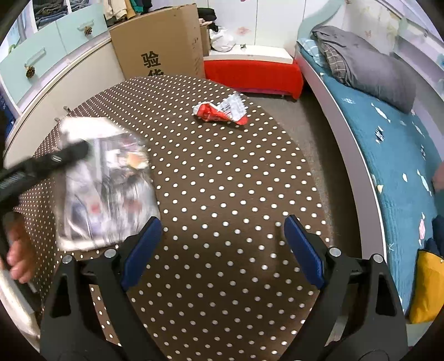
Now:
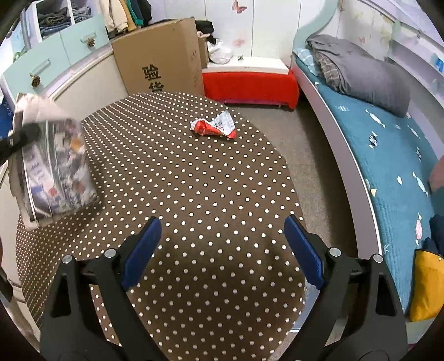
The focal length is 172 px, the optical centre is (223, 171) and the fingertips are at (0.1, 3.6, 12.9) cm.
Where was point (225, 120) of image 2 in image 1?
[234, 103]
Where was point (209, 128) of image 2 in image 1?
[215, 113]
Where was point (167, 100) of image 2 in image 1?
[167, 83]
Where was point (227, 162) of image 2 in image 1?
[237, 153]
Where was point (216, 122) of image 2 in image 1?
[223, 106]
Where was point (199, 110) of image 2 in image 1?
[203, 94]
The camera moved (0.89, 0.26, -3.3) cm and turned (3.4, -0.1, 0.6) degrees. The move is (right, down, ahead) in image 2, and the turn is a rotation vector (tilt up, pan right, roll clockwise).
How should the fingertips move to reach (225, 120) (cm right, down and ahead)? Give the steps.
Same point in image 1: (234, 103)
Lens distortion: small
Without the rotation = (234, 103) rotated by (-3.4, 0.1, -0.6) degrees = (233, 114)
Parallax in x = 233 − 225 = 8 px, too small to triangulate
Depth ≈ 21.9 cm
Right of the camera ≈ 0.3 cm
Down from the camera ≈ -6.7 cm
From the fingertips = (right, down, depth) − fingertips = (0.3, -6.7, 21.9) − (0.1, 3.6, 12.9) = (0.2, -10.3, 9.0) cm
If I closed now, would that point be between the fingertips? no
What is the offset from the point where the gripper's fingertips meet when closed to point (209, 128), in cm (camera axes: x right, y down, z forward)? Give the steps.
Same point in image 1: (215, 113)
Lens distortion: small
Without the rotation = (215, 113) rotated by (-3.4, 0.1, -0.6) degrees = (215, 124)
Parallax in x = 215 − 209 = 6 px, too small to triangulate
Depth ≈ 21.8 cm
Right of the camera = (x − centre x) × depth / focal length = (209 − 223) × 21.8 / 172 = -1.8 cm
Down from the camera = (y − centre y) × depth / focal length = (128 − 171) × 21.8 / 172 = -5.5 cm
From the fingertips = (right, down, depth) − fingertips = (-1.8, -5.5, 21.8) − (0.1, 3.6, 12.9) = (-1.9, -9.1, 8.9) cm
If I closed now, would that point be between the fingertips? no
